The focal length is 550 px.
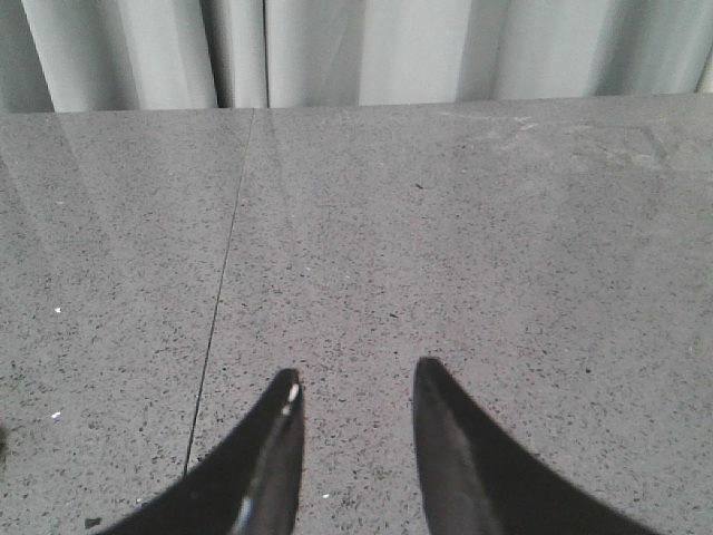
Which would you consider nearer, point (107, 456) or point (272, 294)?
point (107, 456)

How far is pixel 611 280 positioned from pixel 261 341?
0.845 feet

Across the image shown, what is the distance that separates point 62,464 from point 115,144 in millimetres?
377

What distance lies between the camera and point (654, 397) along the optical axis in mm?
325

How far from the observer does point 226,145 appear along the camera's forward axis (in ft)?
1.889

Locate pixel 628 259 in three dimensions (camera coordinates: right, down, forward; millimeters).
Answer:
(212, 3, 426)

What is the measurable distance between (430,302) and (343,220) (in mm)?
120

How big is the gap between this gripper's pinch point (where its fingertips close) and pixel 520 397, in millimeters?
235

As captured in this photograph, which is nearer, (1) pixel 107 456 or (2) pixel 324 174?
(1) pixel 107 456

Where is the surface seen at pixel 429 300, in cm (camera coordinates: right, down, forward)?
(5.4, 3.3, 39.1)

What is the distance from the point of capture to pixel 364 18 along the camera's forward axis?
0.610 metres

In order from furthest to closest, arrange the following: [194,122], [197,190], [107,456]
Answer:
[194,122] > [197,190] > [107,456]

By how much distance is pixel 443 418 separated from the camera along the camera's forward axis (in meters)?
0.088

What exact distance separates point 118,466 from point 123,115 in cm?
45.6

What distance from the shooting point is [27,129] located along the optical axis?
604 mm

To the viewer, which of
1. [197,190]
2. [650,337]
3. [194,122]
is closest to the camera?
[650,337]

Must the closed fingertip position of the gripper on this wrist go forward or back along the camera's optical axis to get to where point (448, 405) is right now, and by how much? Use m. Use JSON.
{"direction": "back", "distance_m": 0.024}

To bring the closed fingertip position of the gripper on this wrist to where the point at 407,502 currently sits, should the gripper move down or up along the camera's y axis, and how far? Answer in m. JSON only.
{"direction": "down", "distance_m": 0.092}

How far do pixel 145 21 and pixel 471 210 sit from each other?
0.400 metres

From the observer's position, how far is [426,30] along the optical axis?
0.617 meters

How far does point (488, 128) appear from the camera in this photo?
60.4 cm

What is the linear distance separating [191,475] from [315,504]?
222mm

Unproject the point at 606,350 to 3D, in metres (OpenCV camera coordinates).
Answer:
(0.162, 0.061, 0.353)

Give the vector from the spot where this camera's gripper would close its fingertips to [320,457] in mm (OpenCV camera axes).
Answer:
(-21, 77, 179)

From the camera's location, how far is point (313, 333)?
1.199ft

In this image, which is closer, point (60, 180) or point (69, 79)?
point (60, 180)

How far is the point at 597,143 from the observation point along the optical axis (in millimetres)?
575
